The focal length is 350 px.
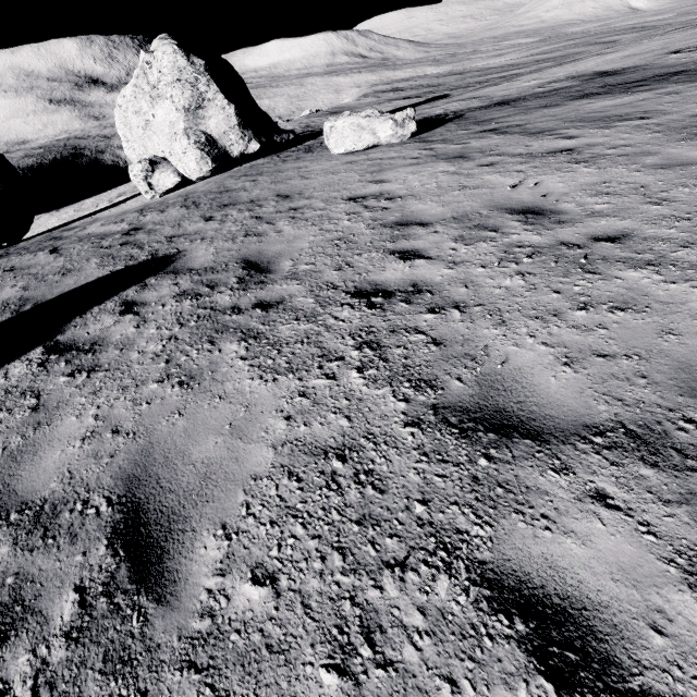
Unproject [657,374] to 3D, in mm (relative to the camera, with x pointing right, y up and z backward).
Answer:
(2185, -181, -2467)

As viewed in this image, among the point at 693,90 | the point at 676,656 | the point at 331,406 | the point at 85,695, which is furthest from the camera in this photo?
the point at 693,90

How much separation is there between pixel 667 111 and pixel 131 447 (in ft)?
37.5

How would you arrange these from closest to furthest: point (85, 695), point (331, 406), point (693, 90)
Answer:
point (85, 695), point (331, 406), point (693, 90)

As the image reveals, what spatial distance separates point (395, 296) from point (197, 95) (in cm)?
1776

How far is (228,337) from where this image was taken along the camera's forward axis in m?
4.02

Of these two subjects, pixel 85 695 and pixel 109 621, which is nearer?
pixel 85 695

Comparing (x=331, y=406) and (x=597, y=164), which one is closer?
(x=331, y=406)

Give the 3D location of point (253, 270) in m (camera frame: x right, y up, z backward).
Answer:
(-1.48, 1.21, -5.41)

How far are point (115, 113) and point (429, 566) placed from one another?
846 inches

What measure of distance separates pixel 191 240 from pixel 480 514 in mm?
7449

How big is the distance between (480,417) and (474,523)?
76 cm

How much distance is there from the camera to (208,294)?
5031 millimetres

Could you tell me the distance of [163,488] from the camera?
8.34 ft

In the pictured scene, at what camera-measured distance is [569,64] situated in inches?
807

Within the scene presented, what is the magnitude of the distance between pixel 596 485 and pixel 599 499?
0.28 feet

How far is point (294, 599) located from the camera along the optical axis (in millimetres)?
1833

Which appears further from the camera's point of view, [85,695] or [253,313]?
[253,313]

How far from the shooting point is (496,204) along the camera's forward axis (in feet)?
18.1

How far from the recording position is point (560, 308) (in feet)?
10.6

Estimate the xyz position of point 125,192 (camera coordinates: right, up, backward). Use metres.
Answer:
(-23.83, 16.72, -37.28)

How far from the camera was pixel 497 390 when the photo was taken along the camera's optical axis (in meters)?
2.64

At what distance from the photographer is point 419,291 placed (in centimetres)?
396
